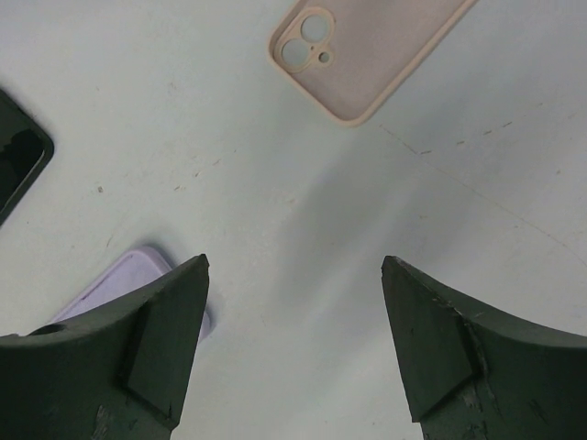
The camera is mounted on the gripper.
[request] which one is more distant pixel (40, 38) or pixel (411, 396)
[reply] My answer is pixel (40, 38).
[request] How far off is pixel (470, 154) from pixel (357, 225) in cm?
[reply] Straight line: 7.7 cm.
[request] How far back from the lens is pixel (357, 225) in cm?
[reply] Roughly 21.9 cm.
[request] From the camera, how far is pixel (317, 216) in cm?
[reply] Somewhere near 22.3 cm.
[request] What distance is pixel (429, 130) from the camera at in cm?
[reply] 20.8 cm or so.
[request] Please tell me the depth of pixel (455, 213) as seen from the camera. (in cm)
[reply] It's 21.0 cm away.
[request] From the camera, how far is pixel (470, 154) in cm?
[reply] Its depth is about 20.6 cm.
